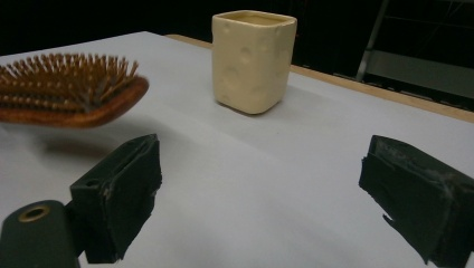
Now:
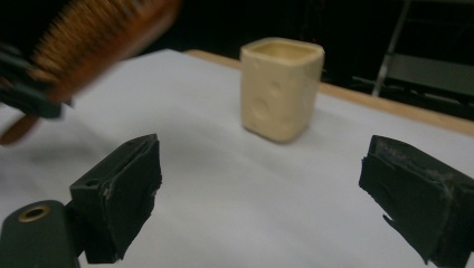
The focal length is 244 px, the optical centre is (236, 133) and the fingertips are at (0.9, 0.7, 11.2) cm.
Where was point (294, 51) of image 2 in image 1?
[267, 20]
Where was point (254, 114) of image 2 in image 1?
[226, 85]
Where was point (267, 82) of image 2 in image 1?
[237, 48]
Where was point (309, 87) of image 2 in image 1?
[280, 56]
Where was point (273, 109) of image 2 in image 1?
[244, 78]
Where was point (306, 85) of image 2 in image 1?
[278, 52]
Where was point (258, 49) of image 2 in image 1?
[230, 17]
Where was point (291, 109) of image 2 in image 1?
[262, 78]
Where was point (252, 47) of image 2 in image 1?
[223, 14]
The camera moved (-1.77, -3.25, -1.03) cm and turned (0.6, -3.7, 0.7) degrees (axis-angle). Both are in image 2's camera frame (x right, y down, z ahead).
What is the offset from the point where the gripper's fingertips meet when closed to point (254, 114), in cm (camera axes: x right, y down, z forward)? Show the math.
Same point in image 1: (226, 85)
Lens distortion: small
Corrected for the turn = (226, 85) rotated by (-0.6, 3.7, -0.7) degrees = (241, 88)
Disparity in y = 88 - 114 = -26 px
Pixels from centre = 88 - 133 = -45 px
Depth = (focal length * move down - pixels from centre * move ahead) / disparity = (244 * (-3.25) - (-45) * (-1.03)) / (-26) = (-793 - 46.35) / (-26) = -839.35 / (-26) = 32.3 cm
Right of the camera = (x - centre x) * depth / focal length = (254 - 236) * 32.3 / 244 = 2.4 cm
Down from the camera = (y - centre y) * depth / focal length = (114 - 133) * 32.3 / 244 = -2.5 cm
Offset = (right, down, depth) - fingertips = (2.4, -2.5, 32.3) - (0.9, 0.7, 11.2) = (1.5, -3.2, 21.1) cm
Between the fingers? no
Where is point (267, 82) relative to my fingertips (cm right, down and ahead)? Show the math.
Same point in image 1: (237, 48)
Lens distortion: small
Corrected for the turn = (237, 48) rotated by (-0.6, 3.7, -0.7) degrees = (252, 51)
Disparity in y = 51 - 82 = -31 px
Pixels from centre = 51 - 133 = -82 px
Depth = (focal length * move down - pixels from centre * move ahead) / disparity = (244 * (-3.25) - (-82) * (-1.03)) / (-31) = (-793 - 84.46) / (-31) = -877.46 / (-31) = 28.3 cm
Right of the camera = (x - centre x) * depth / focal length = (267 - 236) * 28.3 / 244 = 3.6 cm
Down from the camera = (y - centre y) * depth / focal length = (82 - 133) * 28.3 / 244 = -5.9 cm
Offset = (right, down, depth) - fingertips = (3.6, -5.9, 28.3) - (0.9, 0.7, 11.2) = (2.7, -6.6, 17.1) cm
Between the fingers? no
